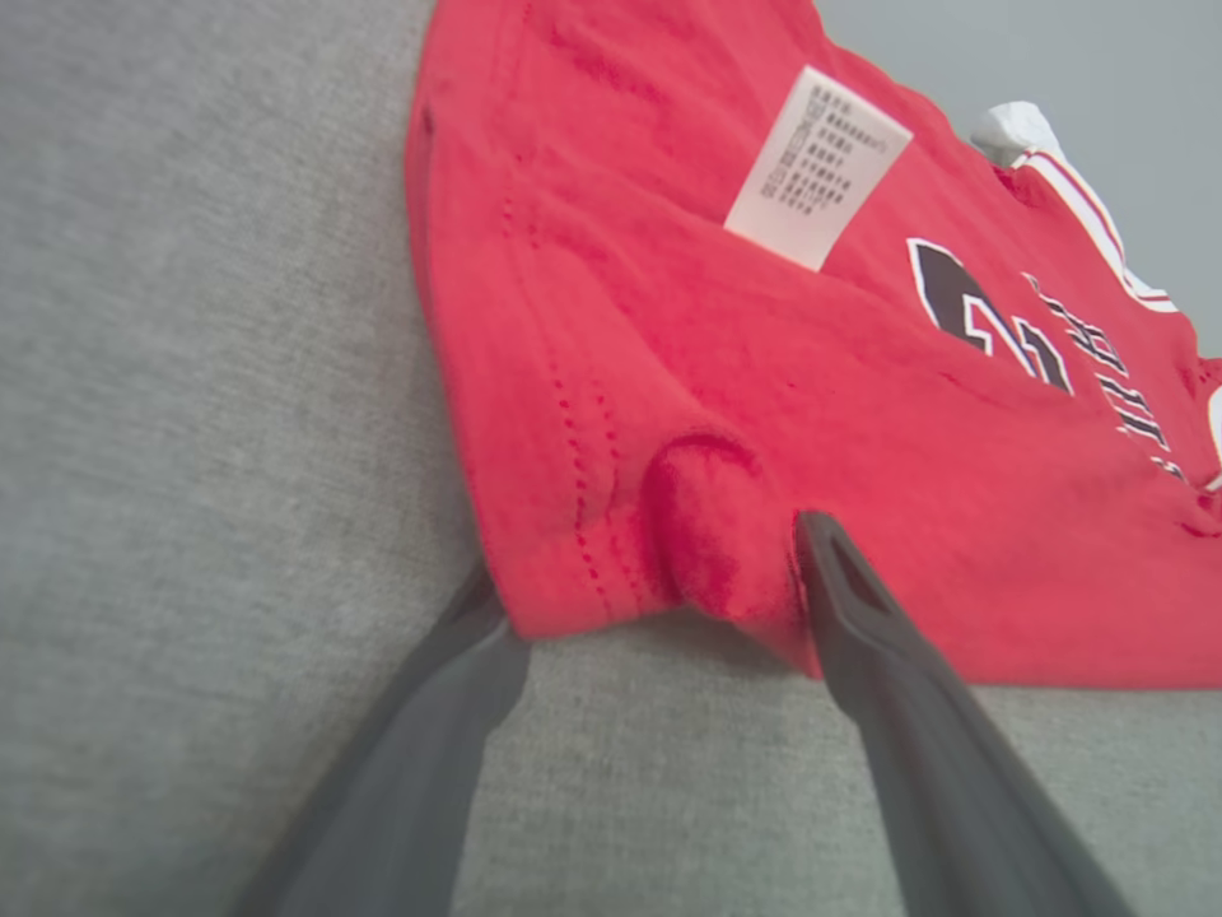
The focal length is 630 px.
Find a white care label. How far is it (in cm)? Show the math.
Position in the image: (815, 167)
Edges: (765, 246), (860, 98)
Size in pixels = sqrt((860 - 765)**2 + (246 - 98)**2) = 176 px
Real size ~ 3.0 cm
Distance = focal length * real size / size in pixels = 630 * 3.0 / 176 = 10.7 cm
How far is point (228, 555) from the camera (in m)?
0.074
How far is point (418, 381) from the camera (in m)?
0.093
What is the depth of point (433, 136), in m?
0.103
